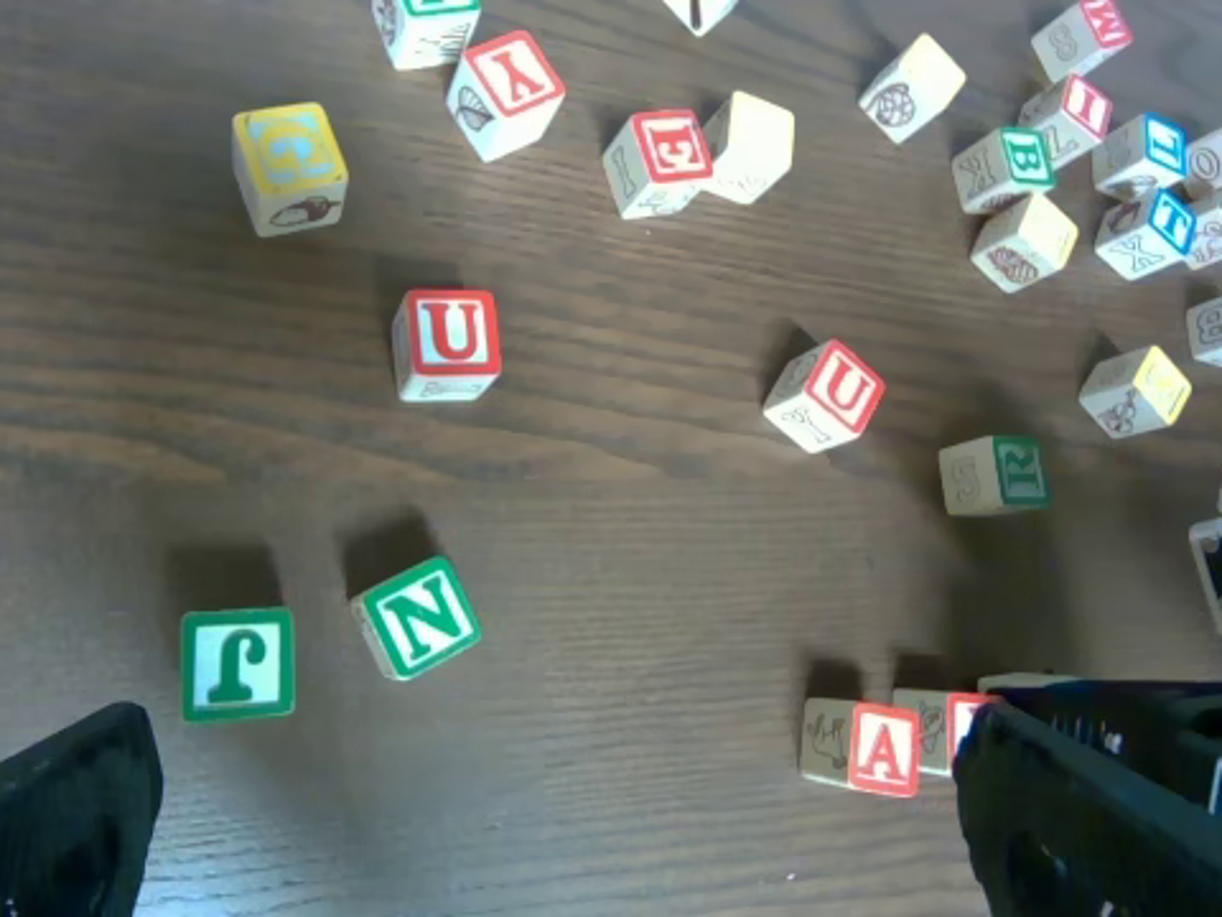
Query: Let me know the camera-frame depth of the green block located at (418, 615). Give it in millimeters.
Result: about 252 millimeters
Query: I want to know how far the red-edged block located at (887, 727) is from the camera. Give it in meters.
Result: about 0.300 meters
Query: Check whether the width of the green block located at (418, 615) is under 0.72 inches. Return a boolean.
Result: false
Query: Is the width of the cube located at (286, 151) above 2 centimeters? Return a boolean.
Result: true
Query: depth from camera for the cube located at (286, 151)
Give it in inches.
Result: about 10.6 inches
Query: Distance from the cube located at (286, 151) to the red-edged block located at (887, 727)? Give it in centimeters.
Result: about 29.0 centimeters
